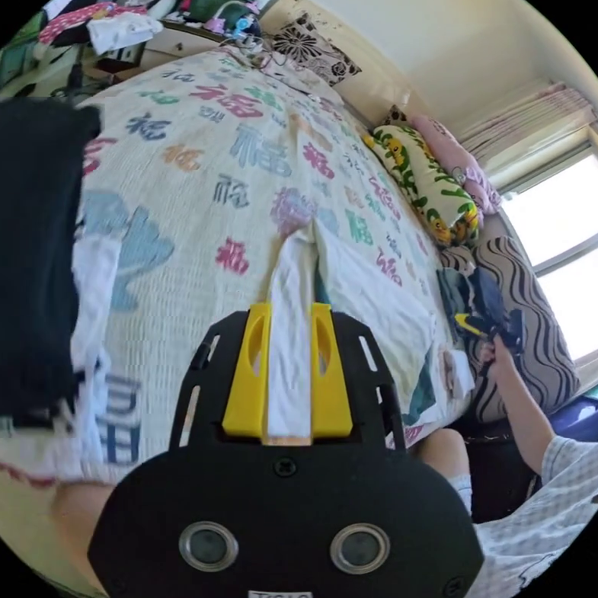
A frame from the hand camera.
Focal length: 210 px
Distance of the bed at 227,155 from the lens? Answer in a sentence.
The estimated depth of the bed at 227,155 from the camera is 39.1 cm.

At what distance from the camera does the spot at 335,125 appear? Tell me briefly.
The spot at 335,125 sits 106.2 cm from the camera.

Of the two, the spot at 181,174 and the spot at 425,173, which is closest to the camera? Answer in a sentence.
Of the spot at 425,173 and the spot at 181,174, the one nearer the lens is the spot at 181,174.

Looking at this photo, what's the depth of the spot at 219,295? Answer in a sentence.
The spot at 219,295 lies at roughly 29.1 cm from the camera.

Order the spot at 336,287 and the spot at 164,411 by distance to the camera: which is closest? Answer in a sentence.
Between the spot at 164,411 and the spot at 336,287, the nearer to the camera turns out to be the spot at 164,411.

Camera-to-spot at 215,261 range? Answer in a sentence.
Measured from the camera, the spot at 215,261 is 30.3 cm away.

